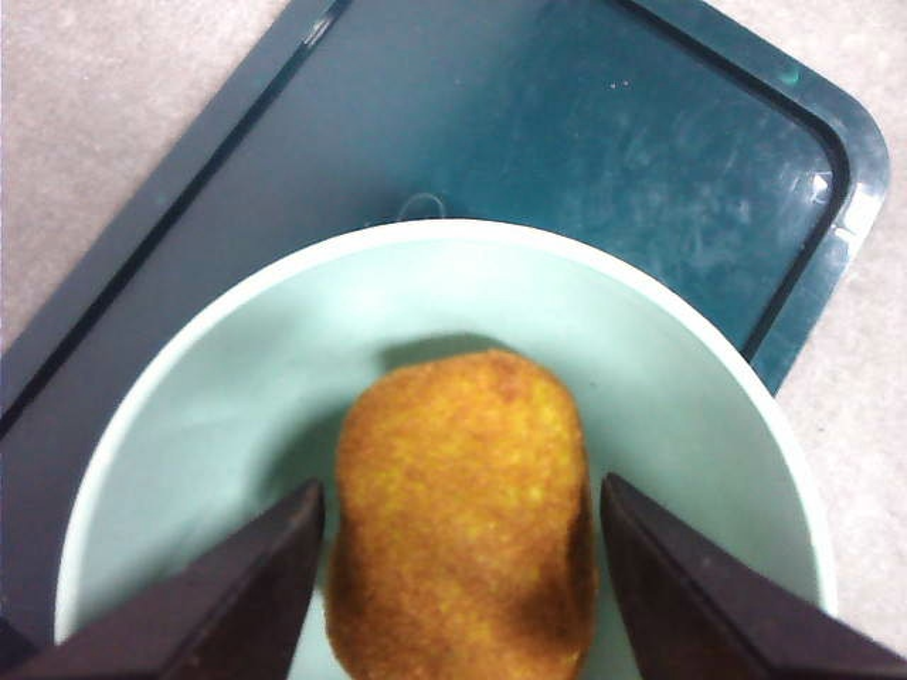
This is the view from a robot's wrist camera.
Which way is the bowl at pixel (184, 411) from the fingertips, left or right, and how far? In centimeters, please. That's 5.0 cm left.
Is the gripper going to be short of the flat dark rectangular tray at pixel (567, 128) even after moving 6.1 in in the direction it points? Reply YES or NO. NO.
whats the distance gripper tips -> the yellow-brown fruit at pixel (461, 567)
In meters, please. The gap is 0.014 m.
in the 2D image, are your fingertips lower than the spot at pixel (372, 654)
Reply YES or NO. NO.
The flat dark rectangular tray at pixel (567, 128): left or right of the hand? Looks like right.
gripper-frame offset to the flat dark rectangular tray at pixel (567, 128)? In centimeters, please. Move 2.8 cm right, 6.4 cm up and 8.4 cm forward.
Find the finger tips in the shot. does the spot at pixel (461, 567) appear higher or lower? In the shot, the spot at pixel (461, 567) appears lower than the finger tips.
